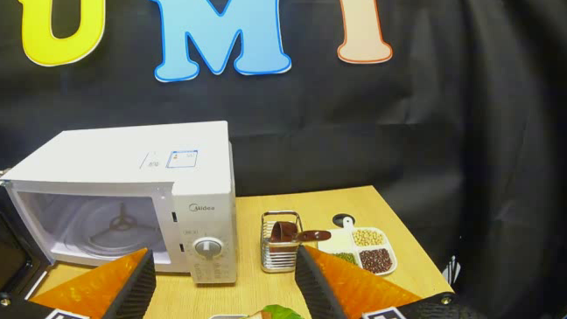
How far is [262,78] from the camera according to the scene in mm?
654

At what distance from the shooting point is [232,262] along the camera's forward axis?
1.416 ft

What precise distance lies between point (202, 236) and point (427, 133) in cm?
71.2

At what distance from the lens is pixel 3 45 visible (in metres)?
0.40

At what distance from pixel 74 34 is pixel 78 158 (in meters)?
0.38

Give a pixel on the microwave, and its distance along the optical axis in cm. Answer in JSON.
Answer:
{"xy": [134, 165], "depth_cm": 40.3}

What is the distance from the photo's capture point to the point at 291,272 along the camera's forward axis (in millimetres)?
504

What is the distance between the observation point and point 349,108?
0.72 meters

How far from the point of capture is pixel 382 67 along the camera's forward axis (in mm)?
696

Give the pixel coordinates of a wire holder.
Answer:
(280, 251)

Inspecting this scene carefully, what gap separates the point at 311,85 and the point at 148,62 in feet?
1.35

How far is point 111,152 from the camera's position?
0.44m

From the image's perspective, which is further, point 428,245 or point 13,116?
point 428,245

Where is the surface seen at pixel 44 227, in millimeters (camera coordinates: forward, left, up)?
(382, 450, -170)

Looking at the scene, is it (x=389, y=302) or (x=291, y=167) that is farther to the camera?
(x=291, y=167)

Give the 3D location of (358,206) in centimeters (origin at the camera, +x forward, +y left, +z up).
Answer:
(70.0, -19.7, -13.9)

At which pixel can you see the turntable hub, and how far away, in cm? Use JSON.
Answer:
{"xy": [118, 223], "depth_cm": 49.4}

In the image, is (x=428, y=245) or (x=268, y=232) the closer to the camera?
(x=268, y=232)

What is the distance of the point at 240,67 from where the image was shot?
0.64 metres

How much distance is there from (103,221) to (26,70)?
50.8 centimetres
